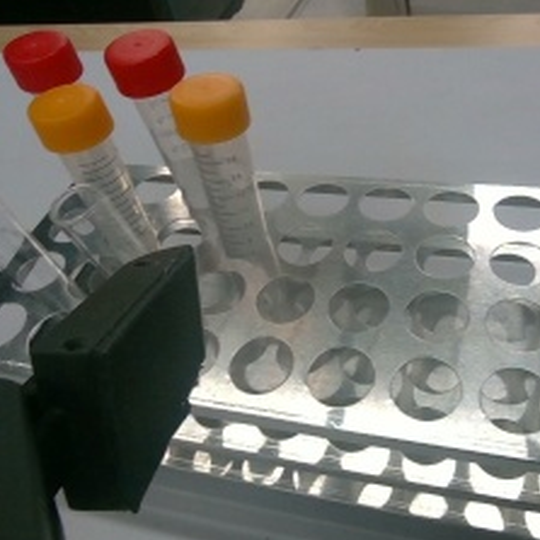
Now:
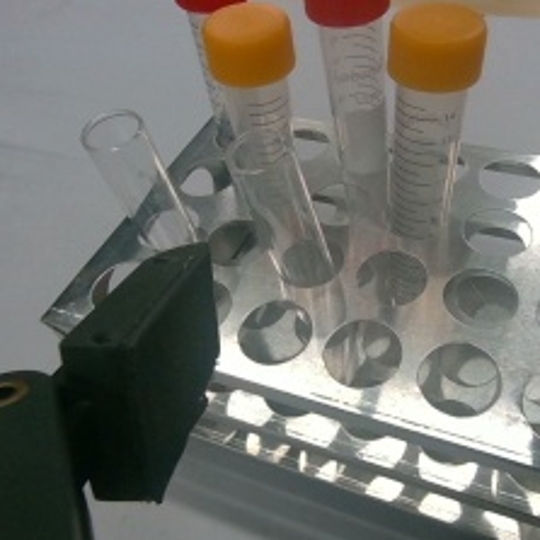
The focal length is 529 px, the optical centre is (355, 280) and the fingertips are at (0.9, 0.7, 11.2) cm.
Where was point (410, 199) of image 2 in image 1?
[227, 226]
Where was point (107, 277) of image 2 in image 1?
out of view
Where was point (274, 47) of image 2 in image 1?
[89, 118]
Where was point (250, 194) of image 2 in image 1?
[91, 239]
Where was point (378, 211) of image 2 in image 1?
[217, 239]
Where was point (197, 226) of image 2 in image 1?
[64, 268]
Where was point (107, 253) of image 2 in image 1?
out of view
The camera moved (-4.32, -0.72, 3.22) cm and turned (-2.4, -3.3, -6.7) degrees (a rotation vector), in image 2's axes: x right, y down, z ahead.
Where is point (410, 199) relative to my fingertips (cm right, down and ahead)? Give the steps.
Match in image 1: (227, 226)
Lens distortion: small
Corrected for the turn = (227, 226) rotated by (2.4, 3.3, 6.7) degrees = (267, 192)
Shift in x = 267 - 410 = -143 px
Pixels from centre = 267 - 355 = -88 px
Depth = (focal length * move right - pixels from centre * move ahead) / shift = (529 * (-4.32) - (-88) * 3.22) / (-143) = (-2285.28 - (-283.36)) / (-143) = -2001.92 / (-143) = 14.0 cm
Right of the camera = (x - centre x) * depth / focal length = (410 - 355) * 14.0 / 529 = 1.5 cm
Down from the camera = (y - centre y) * depth / focal length = (199 - 280) * 14.0 / 529 = -2.1 cm
Offset = (right, down, depth) - fingertips = (1.5, -2.1, 14.0) - (0.9, 0.7, 11.2) = (0.6, -2.8, 2.8) cm
Between the fingers? no
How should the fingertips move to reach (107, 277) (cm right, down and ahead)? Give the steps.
Match in image 1: out of view, so can't triangulate
Estimated depth ≈ 14.9 cm
Right of the camera = (x - centre x) * depth / focal length = (107 - 355) * 14.9 / 529 = -7.0 cm
Down from the camera = (y - centre y) * depth / focal length = (277 - 280) * 14.9 / 529 = -0.1 cm
Offset = (right, down, depth) - fingertips = (-7.0, -0.1, 14.9) - (0.9, 0.7, 11.2) = (-7.9, -0.8, 3.7) cm
Between the fingers? no
